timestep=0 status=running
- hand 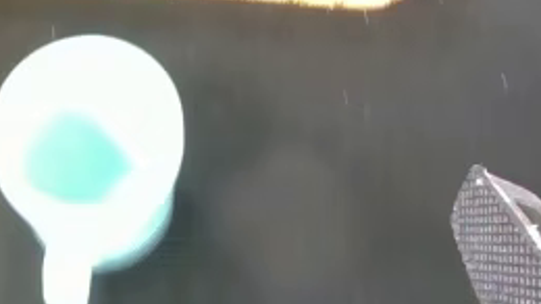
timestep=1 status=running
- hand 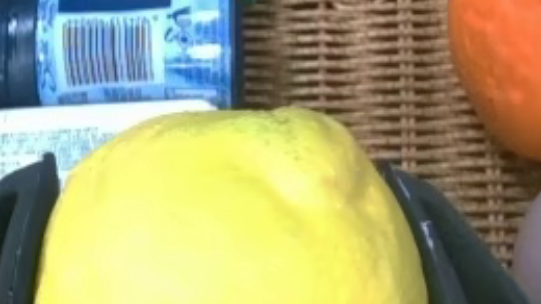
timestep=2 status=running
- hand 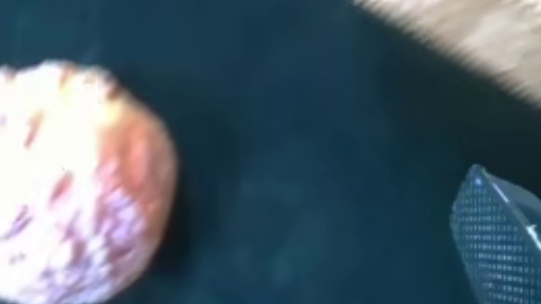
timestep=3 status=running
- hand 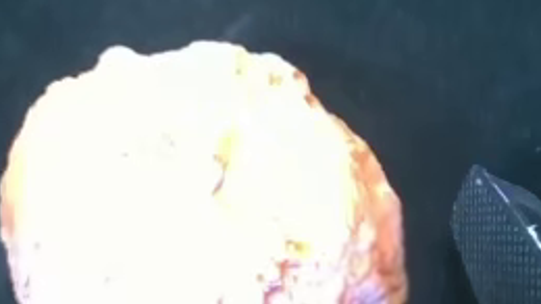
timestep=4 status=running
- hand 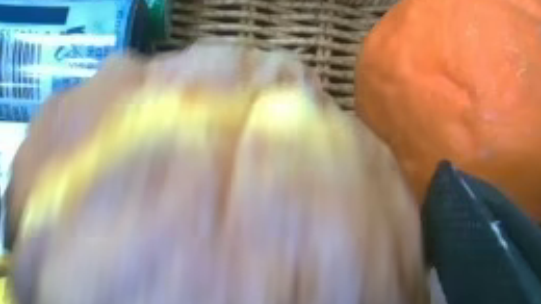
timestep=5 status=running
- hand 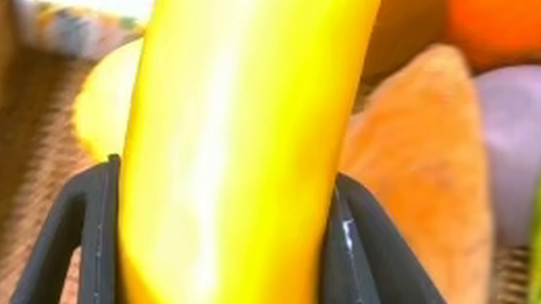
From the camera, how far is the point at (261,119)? 0.101 m
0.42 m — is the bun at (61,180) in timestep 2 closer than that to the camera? Yep
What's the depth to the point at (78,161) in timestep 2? 0.174 m
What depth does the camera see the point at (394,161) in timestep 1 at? 0.236 m
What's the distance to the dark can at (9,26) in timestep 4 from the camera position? 0.187 m
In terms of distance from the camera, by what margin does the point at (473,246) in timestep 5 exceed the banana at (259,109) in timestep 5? 0.110 m
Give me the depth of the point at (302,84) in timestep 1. 0.246 m
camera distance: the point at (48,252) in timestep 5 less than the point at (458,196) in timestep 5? Yep
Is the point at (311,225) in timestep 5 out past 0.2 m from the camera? Nope
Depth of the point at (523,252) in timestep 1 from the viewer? 0.199 m
